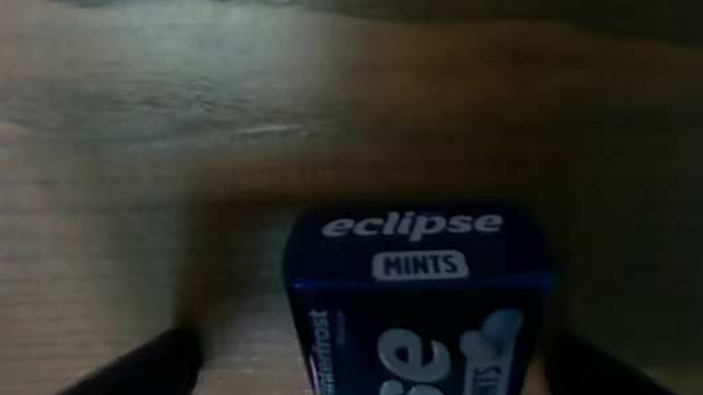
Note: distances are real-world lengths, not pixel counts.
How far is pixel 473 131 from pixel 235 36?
0.040 meters

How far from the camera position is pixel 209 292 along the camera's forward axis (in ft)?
0.287

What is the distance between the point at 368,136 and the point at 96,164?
4.6 centimetres

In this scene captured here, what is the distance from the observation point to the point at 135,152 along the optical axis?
0.074 meters

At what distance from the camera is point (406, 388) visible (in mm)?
64

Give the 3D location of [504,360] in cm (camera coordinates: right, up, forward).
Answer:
(2.2, -2.4, 6.2)

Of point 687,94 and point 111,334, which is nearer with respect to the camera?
point 687,94

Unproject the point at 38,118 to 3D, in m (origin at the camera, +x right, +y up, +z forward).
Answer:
(-0.050, 0.013, 0.072)

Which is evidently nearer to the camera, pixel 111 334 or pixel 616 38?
pixel 616 38

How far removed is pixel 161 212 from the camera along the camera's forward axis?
0.079 m

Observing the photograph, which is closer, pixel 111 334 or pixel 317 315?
pixel 317 315

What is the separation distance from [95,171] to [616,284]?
9.9cm

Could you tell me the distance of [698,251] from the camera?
0.263 feet

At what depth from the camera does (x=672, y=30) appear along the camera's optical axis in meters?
0.063

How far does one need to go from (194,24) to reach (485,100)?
0.045m

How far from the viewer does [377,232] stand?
68 mm

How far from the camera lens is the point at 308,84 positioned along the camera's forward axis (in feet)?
0.223

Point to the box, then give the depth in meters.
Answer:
(417, 307), 0.059 meters
